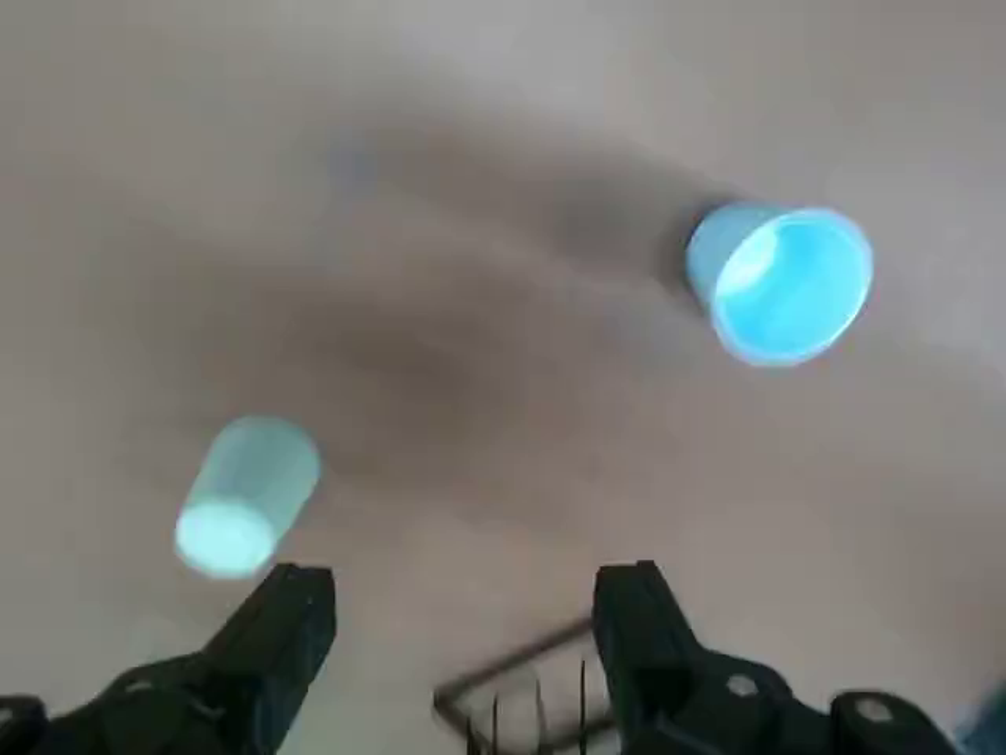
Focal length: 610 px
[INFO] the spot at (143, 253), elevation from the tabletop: 0 mm.
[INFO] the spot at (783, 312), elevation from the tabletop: 45 mm.
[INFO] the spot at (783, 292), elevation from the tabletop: 34 mm.
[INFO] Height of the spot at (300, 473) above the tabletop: 24 mm.
